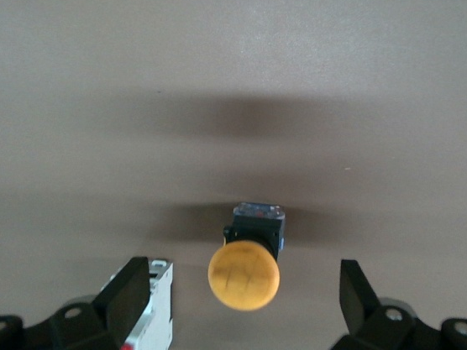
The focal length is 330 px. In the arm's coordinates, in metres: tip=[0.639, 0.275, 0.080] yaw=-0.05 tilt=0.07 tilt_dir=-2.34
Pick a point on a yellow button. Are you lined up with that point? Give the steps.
Yellow button: at (243, 274)
Spot straight below the gripper: (249, 261)
Gap right in the image: about -0.003 m
Gap up in the image: about -0.007 m
Image right, in the arm's axes = (cos(yaw), sin(yaw)) = (cos(-0.05), sin(-0.05)) = (0.999, -0.050)
Image up, in the arm's axes = (-sin(yaw), cos(yaw)) = (0.050, 0.999)
Move = gap right * image right + gap up * image up = -0.003 * (0.999, -0.050) + (-0.007) * (0.050, 0.999) = (-0.003, -0.007) m
New position = tip + move = (0.639, 0.275) + (-0.003, -0.007) = (0.636, 0.268) m
Length of the move = sqrt((-0.003)^2 + (-0.007)^2) = 0.008 m
Lined up (within 0.02 m)? 0.008 < 0.02, so yes
